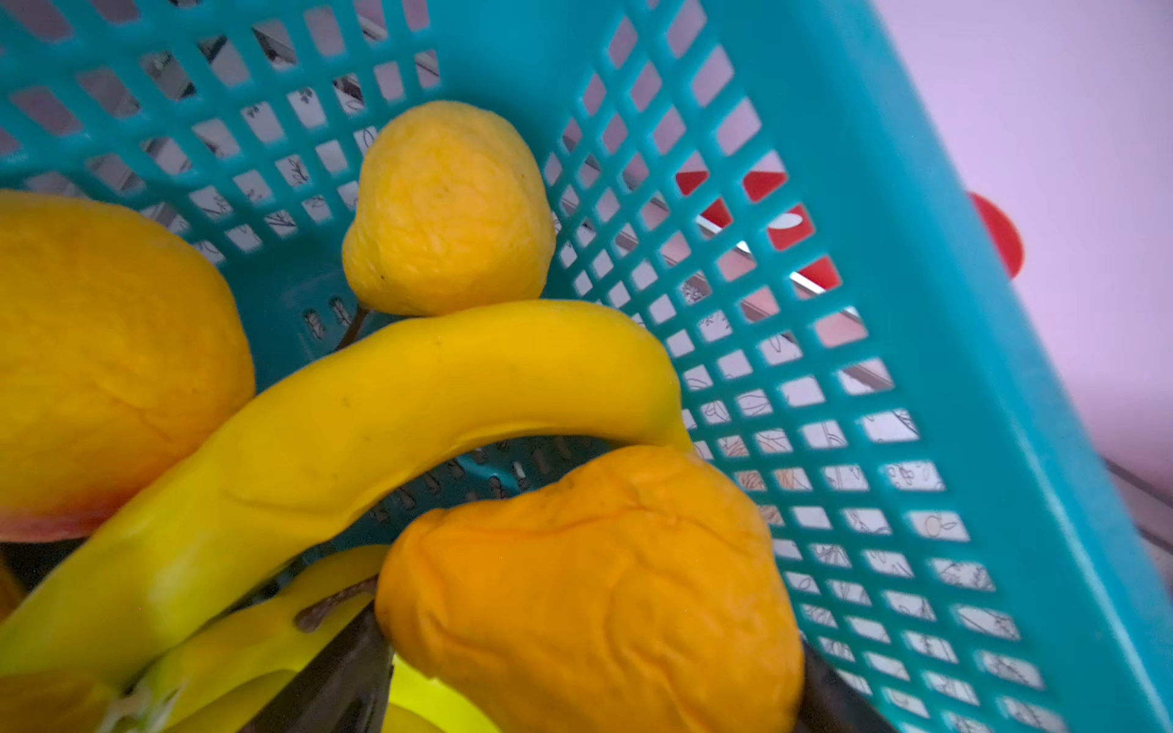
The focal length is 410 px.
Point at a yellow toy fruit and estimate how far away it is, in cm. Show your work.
Pixel: (449, 237)
Edges: (353, 223), (544, 189)
Span in pixels = √((544 − 353)² + (223 − 189)²) = 194 px
Physical span ≈ 5.3 cm
Distance = focal length × physical span ÷ span in pixels = 410 × 5.3 ÷ 194 = 11.2 cm
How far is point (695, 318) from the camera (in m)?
0.108
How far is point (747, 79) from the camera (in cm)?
7.2
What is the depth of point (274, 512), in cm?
7.8
